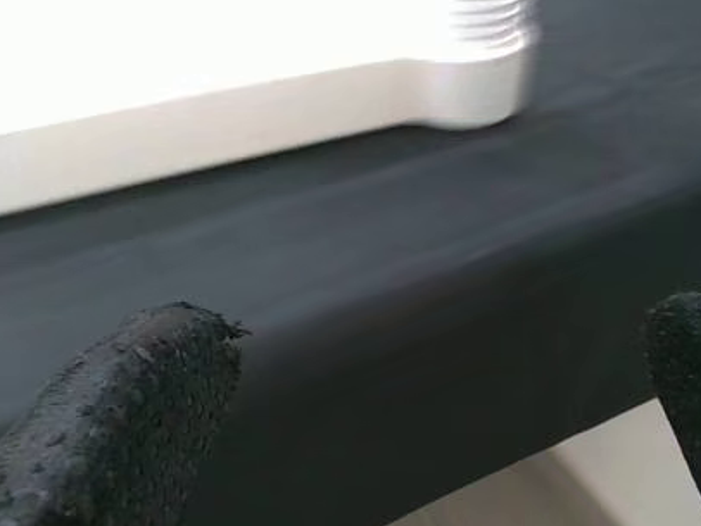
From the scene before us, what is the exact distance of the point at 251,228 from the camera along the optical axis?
0.881ft

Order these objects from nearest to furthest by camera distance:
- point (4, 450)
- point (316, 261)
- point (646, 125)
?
point (4, 450), point (316, 261), point (646, 125)

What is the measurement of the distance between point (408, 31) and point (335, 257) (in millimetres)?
108

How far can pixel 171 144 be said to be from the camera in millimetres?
289

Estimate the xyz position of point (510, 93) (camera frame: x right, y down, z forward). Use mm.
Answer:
(73, -77, 315)

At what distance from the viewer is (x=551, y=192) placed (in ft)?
0.92

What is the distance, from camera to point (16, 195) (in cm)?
27.9

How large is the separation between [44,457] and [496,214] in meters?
0.23

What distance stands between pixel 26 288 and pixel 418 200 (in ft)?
0.48

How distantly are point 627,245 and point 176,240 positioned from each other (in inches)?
6.86

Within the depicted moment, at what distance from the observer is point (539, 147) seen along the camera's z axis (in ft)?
1.00

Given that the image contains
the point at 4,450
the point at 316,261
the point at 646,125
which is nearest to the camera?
the point at 4,450

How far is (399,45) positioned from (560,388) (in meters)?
0.16

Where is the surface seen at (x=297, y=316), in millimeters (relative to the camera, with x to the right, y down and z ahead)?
(-17, 18, 234)

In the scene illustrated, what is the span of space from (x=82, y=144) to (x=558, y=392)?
21.7 cm

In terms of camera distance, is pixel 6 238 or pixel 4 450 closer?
pixel 4 450

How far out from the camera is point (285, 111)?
0.977ft

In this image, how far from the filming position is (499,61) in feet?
0.98

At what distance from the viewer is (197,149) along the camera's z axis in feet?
0.96

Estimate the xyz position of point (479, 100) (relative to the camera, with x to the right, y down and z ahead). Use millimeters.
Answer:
(57, -72, 308)

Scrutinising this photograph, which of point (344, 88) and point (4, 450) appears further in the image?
point (344, 88)

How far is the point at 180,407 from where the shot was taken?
83 mm

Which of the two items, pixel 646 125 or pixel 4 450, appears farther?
pixel 646 125
